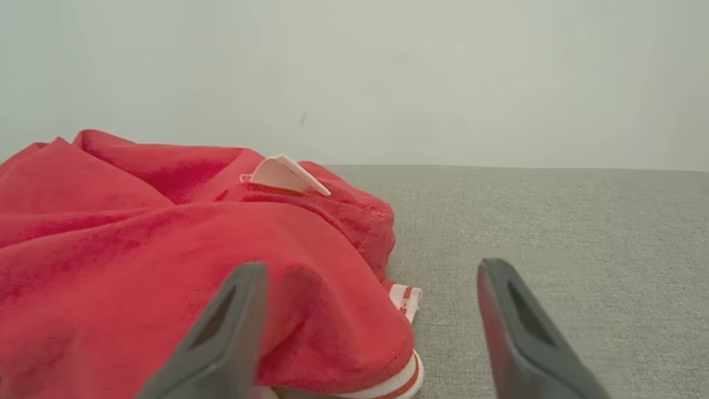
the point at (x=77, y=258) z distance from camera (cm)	17.4
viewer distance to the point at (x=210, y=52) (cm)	66.6
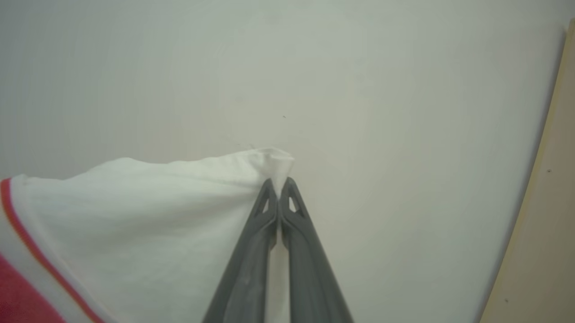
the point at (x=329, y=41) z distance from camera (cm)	41.8
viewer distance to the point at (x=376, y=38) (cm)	41.9
